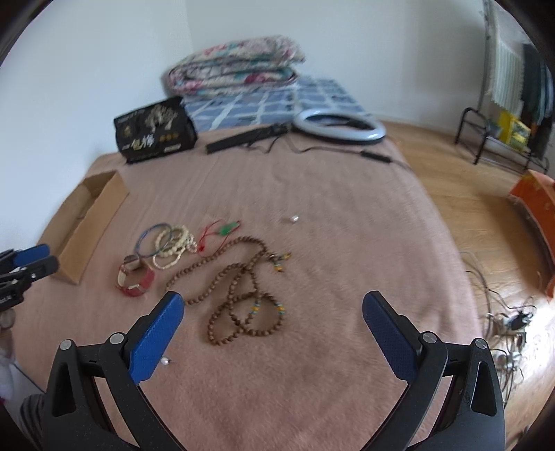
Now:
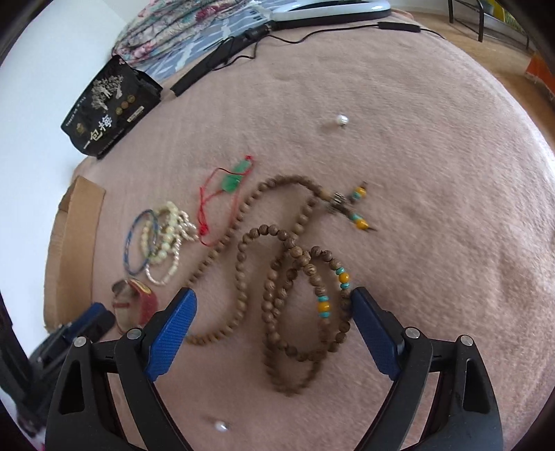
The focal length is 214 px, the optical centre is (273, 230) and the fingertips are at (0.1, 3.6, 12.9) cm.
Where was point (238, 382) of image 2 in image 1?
[190, 331]
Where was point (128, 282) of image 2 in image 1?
[139, 258]
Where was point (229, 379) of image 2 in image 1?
[185, 328]
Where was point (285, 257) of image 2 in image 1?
[239, 274]
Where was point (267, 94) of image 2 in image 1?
[263, 186]
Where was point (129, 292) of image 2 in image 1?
[134, 265]
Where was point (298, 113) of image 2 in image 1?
[274, 206]
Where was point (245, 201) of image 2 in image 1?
[229, 243]
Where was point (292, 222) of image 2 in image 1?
[248, 260]
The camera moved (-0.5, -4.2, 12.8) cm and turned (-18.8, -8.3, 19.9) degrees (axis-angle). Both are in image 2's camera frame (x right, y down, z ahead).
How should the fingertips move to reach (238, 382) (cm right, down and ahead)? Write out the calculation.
Same point in image 1: (190, 331)
Lens distortion: large, but it mostly cancels out here
Without the rotation = (190, 331) rotated by (18.8, 8.3, -19.9) degrees = (253, 267)
Parallax in y = 267 - 382 = -115 px
Pixels from centre = 267 - 230 = 37 px
Depth = (focal length × move down - pixels from centre × move ahead) / parallax = (214 × (-4.2) - 37 × 12.8) / (-115) = (-898.8 - 473.6) / (-115) = -1372.4 / (-115) = 11.9 cm
Right of the camera ≈ -2.4 cm
Down from the camera ≈ 10.4 cm
Offset = (right, down, depth) - fingertips = (-2.4, 10.4, 11.9) - (0.1, 3.6, 12.9) = (-2.5, 6.8, -1.0) cm
Would the fingertips close on that exact spot? no
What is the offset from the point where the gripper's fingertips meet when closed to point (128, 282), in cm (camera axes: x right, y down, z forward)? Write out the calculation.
Same point in image 1: (139, 258)
Lens distortion: too large to triangulate
Estimated depth ≈ 16.0 cm
Right of the camera ≈ -13.3 cm
Down from the camera ≈ 4.8 cm
Offset = (right, down, depth) - fingertips = (-13.3, 4.8, 16.0) - (0.1, 3.6, 12.9) = (-13.4, 1.2, 3.1) cm
Would the fingertips close on that exact spot? no
